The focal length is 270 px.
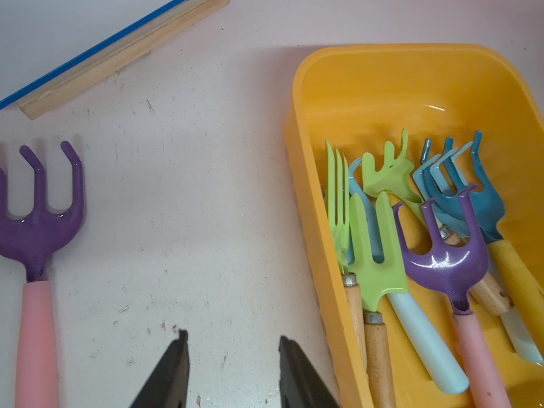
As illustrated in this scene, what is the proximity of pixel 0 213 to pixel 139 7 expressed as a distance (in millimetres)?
205

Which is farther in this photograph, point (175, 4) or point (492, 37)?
point (492, 37)

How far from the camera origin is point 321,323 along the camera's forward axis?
25.3 centimetres

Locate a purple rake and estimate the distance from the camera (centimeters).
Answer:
(35, 227), 19.3 centimeters

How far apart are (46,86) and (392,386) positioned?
368 millimetres

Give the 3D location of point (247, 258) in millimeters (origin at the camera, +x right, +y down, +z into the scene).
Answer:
(-25, 48, 246)

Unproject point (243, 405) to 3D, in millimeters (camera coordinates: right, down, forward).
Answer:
(-24, 155, 215)

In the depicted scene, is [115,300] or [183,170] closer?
[115,300]

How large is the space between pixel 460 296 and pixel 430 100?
0.203 meters

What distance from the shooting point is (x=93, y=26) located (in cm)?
19.8

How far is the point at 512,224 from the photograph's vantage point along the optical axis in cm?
31.9

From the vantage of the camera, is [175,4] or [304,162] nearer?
[304,162]

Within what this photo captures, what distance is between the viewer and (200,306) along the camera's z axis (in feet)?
0.734

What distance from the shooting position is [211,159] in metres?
0.260

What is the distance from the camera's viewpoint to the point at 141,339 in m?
0.203

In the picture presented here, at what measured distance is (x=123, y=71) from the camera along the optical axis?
257 millimetres

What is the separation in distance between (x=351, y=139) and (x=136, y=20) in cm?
24.2

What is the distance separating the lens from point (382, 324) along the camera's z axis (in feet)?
0.807
